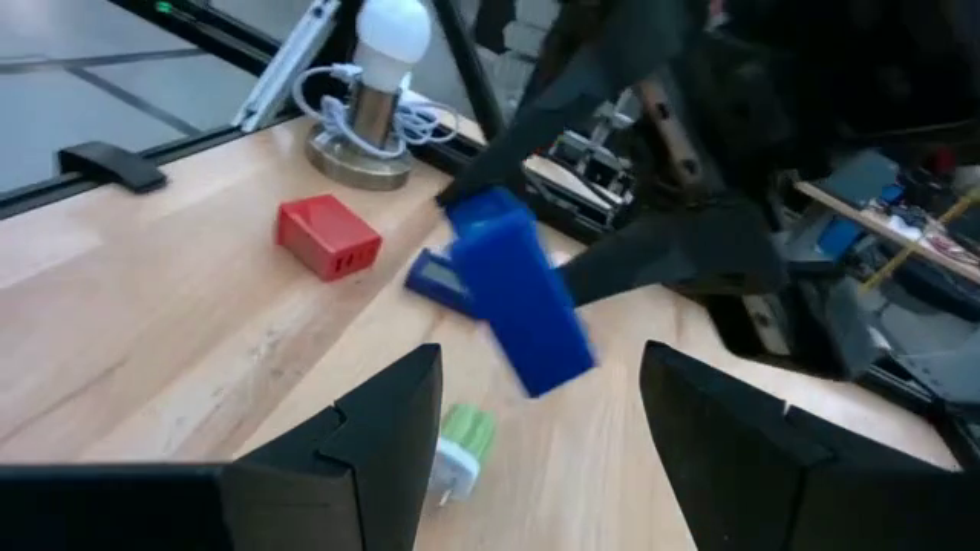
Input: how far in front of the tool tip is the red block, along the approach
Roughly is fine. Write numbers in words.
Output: twenty-two centimetres
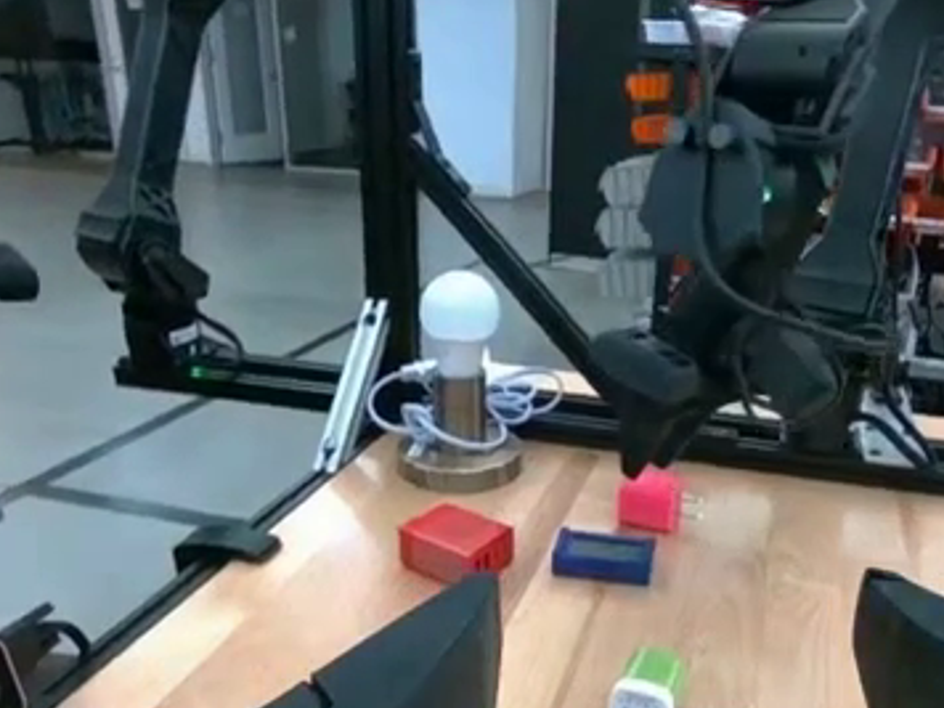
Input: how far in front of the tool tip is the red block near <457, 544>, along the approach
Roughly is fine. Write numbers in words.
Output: thirty-six centimetres
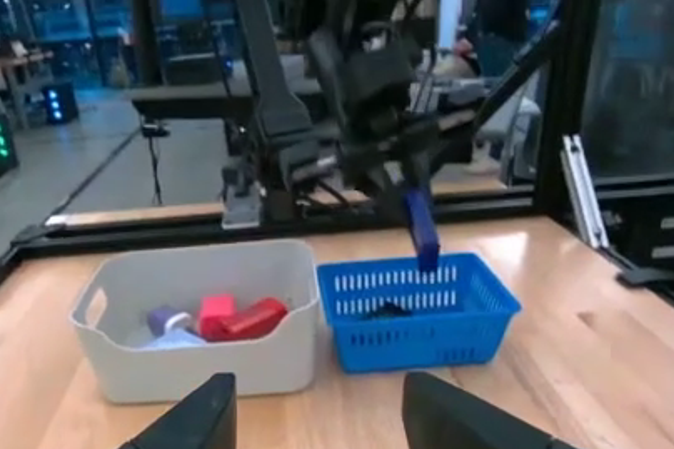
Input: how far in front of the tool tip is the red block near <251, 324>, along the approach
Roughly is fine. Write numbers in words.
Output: thirty-two centimetres
